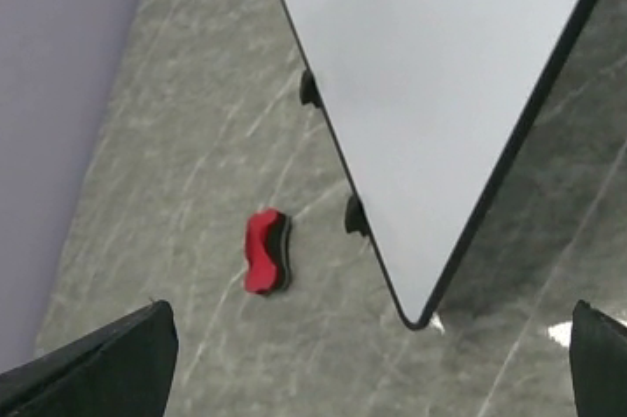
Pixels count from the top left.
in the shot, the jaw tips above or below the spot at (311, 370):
above
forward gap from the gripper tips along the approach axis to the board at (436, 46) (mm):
247
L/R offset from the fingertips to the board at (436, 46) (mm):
28 right
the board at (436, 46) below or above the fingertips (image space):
above
